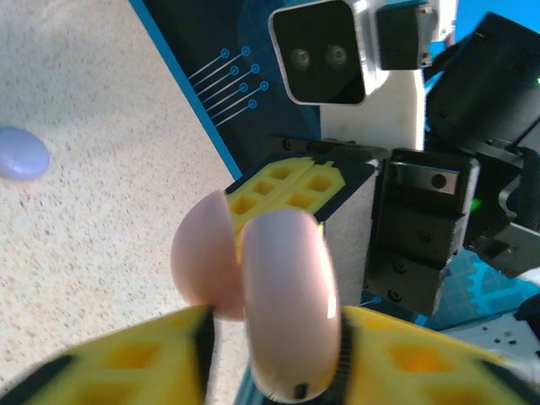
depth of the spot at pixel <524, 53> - 15 cm
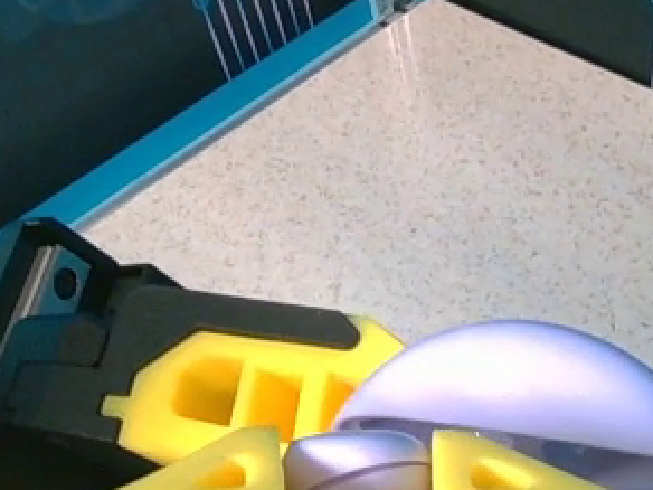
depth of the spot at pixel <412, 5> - 90 cm
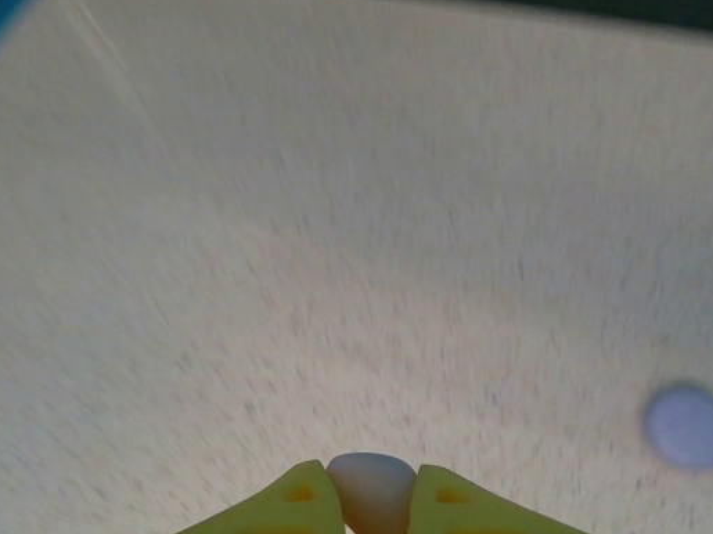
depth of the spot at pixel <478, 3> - 52 cm
